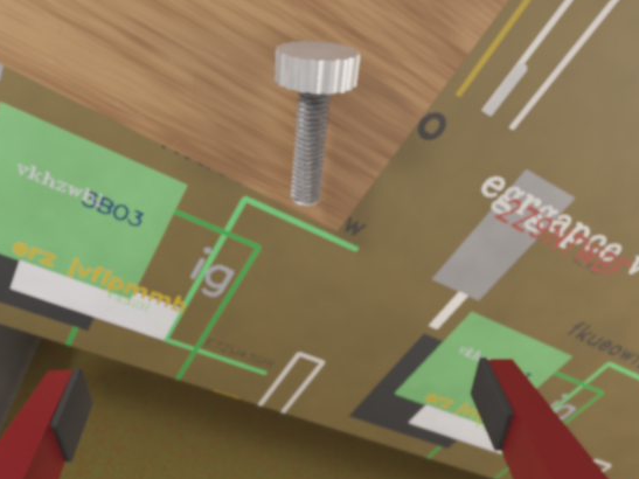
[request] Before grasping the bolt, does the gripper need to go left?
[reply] no
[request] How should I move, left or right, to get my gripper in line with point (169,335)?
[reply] left
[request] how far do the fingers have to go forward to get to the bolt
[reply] 7.8 in
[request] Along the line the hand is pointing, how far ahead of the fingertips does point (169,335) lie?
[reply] 9.7 in
